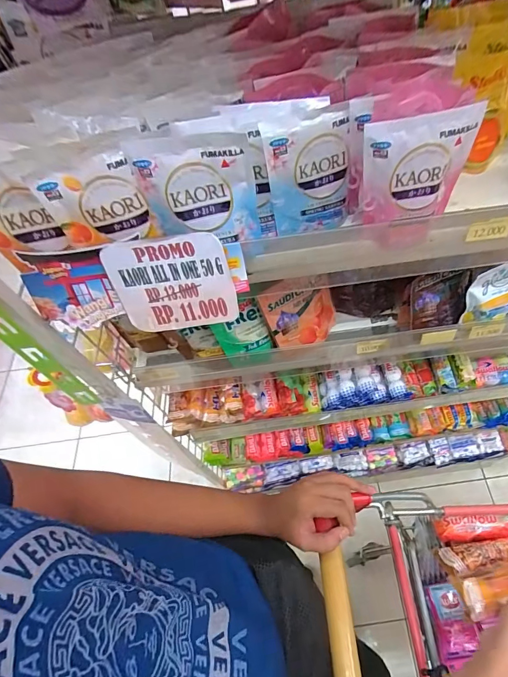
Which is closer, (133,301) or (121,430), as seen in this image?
(133,301)

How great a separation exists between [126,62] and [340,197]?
301 mm

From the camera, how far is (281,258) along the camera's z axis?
0.46m

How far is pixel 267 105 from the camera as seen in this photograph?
15.75 inches

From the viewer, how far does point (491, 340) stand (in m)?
0.58

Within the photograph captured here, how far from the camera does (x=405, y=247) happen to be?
0.44 metres

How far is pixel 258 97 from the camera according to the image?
0.42 m

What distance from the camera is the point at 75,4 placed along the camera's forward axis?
0.55m

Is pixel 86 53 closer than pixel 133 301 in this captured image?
No

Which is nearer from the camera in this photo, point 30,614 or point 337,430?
point 30,614

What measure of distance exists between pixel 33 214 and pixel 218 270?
19.2 cm

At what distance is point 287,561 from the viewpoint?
40.3 cm

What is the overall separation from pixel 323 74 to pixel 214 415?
0.65 m

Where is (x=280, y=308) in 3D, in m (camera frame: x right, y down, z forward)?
(0.049, -0.039, 0.571)

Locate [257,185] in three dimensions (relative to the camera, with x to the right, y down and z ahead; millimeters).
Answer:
(13, -159, 430)

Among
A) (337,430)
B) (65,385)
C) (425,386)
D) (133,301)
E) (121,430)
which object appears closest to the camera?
(133,301)

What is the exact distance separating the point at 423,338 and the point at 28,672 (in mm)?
583

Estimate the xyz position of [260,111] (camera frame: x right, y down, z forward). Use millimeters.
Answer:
(15, -214, 396)

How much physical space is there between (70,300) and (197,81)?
281 mm

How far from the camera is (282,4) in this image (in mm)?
547

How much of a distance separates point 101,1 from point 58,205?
13.49 inches

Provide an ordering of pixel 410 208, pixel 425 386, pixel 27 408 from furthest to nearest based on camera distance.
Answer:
pixel 27 408
pixel 425 386
pixel 410 208

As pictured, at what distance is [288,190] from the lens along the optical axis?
1.412ft
